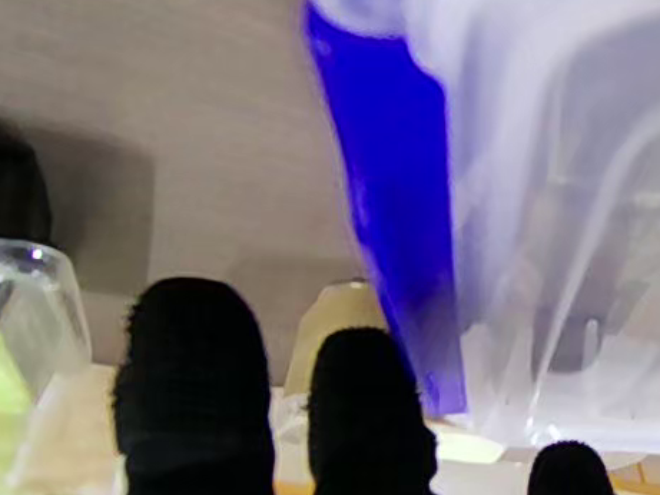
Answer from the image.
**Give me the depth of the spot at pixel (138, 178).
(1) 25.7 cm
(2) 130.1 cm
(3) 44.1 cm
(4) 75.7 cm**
1

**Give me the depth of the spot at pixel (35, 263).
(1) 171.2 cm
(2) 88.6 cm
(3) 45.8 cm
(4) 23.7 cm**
4

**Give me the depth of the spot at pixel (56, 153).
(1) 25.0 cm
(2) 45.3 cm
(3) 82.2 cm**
1

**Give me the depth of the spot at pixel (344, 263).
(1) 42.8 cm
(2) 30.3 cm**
2

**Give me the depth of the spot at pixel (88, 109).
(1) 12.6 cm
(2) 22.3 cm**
2

